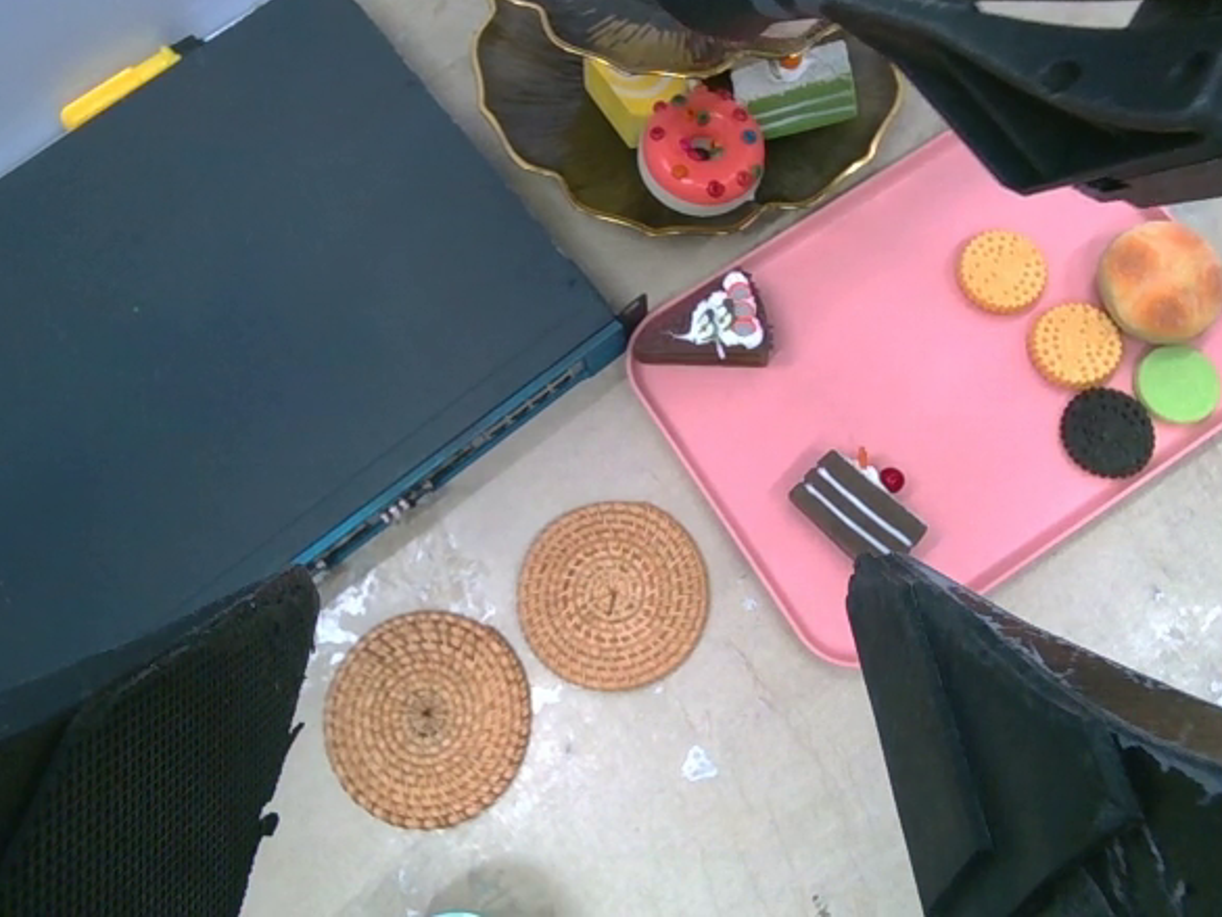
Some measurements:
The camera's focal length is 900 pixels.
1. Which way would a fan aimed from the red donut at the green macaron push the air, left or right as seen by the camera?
right
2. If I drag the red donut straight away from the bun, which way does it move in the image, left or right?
left
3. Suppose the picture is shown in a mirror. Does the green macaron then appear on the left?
yes
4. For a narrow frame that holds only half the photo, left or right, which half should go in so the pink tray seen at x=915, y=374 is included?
right
